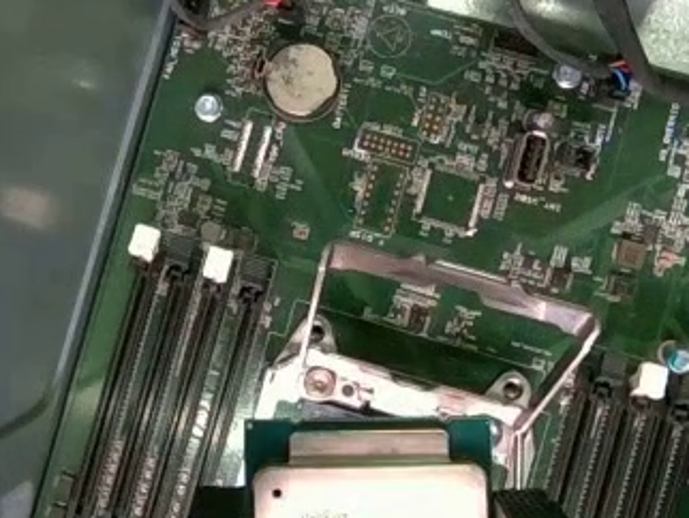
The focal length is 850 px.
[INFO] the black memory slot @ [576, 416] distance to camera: 22.6cm
